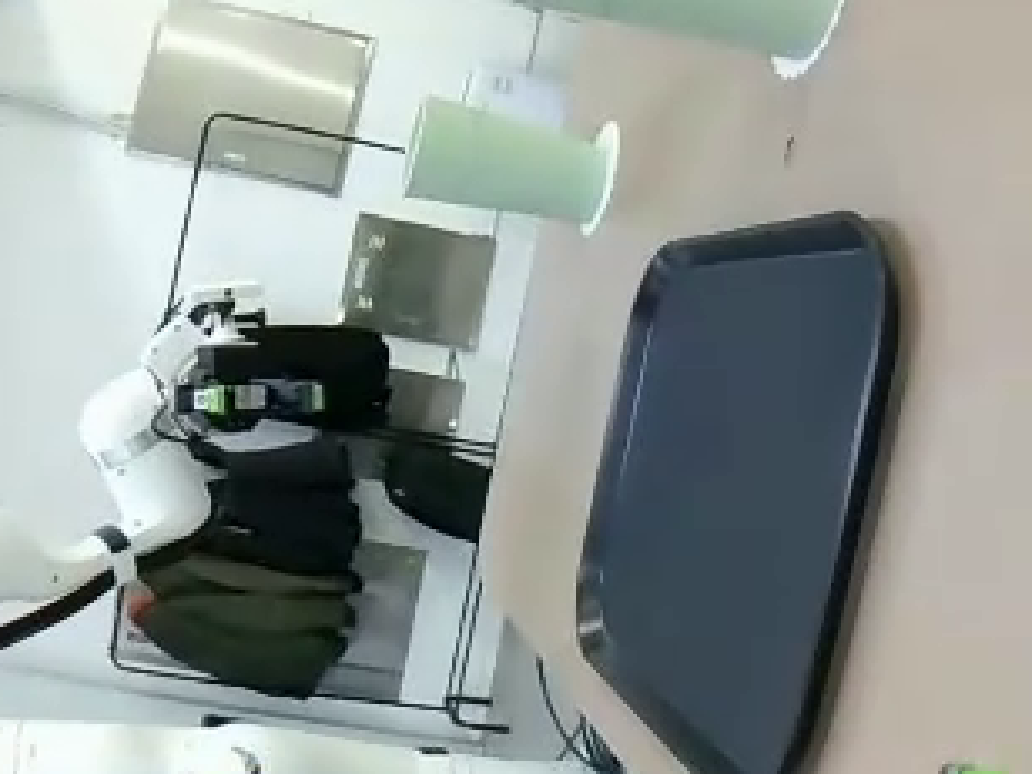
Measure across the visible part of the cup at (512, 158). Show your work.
Actual size ≈ 7.3 cm
Opposite edges: (504, 210), (518, 121)
Size in the image = √((518 − 504)² + (210 − 121)²) = 90 px
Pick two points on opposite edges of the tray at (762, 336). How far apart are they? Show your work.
Actual size ≈ 26.5 cm
Opposite edges: (679, 754), (788, 222)
Size in the image = √((788 − 679)² + (754 − 222)²) = 543 px
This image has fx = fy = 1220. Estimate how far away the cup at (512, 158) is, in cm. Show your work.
Distance = focal length × actual size / size in the image = 1220 × 7.3 / 90 = 99.0 cm
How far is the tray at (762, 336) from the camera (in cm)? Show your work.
Distance = focal length × actual size / size in the image = 1220 × 26.5 / 543 = 59.5 cm
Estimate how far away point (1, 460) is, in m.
4.003
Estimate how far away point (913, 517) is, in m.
0.444
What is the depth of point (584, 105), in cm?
109.7
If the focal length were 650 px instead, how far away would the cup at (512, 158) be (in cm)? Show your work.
Distance = focal length × actual size / size in the image = 650 × 7.3 / 90 = 52.7 cm
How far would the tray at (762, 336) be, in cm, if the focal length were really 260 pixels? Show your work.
Distance = focal length × actual size / size in the image = 260 × 26.5 / 543 = 12.7 cm
